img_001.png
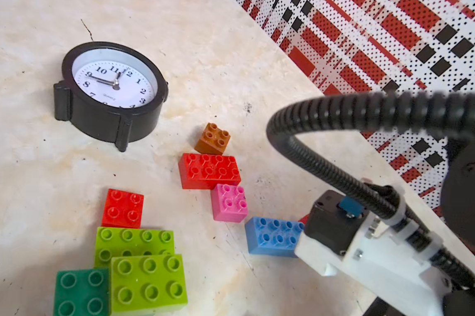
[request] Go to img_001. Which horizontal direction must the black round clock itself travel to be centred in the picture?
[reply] right
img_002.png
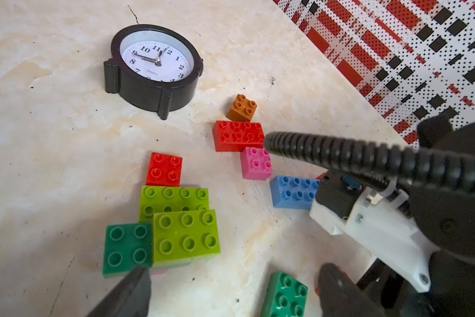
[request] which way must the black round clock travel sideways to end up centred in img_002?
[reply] right
